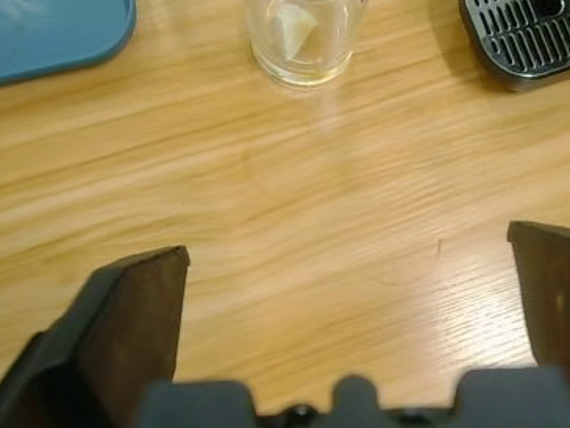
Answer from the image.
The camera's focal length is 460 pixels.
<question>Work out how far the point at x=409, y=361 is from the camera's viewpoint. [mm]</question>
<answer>About 263 millimeters</answer>
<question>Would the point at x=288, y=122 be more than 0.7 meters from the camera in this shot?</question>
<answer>No</answer>
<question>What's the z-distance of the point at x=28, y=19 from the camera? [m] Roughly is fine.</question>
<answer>About 0.31 meters</answer>
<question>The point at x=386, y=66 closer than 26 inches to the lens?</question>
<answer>Yes</answer>
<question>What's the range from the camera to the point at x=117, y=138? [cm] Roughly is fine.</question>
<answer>About 30 centimeters</answer>
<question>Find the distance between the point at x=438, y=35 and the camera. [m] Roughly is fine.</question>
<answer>About 0.31 meters</answer>
